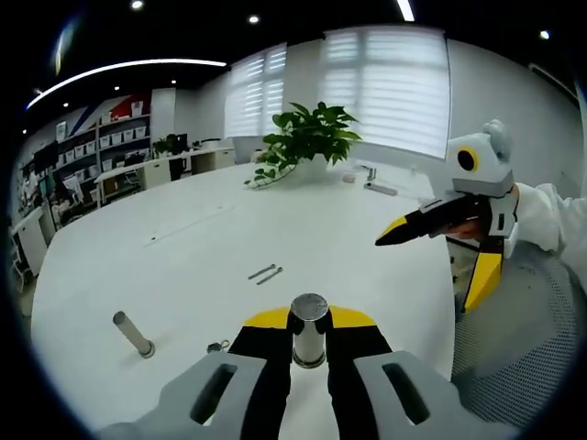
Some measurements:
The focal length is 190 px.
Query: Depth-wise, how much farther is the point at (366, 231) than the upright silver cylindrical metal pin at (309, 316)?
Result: It's 13.8 inches deeper.
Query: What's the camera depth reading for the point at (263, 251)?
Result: It's about 13.8 inches away.
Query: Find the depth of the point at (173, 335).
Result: Approximately 6.6 inches.
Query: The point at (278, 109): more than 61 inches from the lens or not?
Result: yep
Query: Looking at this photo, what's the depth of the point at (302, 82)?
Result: I'd estimate 91.3 inches.
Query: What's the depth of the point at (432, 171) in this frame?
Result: Somewhere near 72.0 inches.
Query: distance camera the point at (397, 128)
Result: Maybe 75.1 inches.
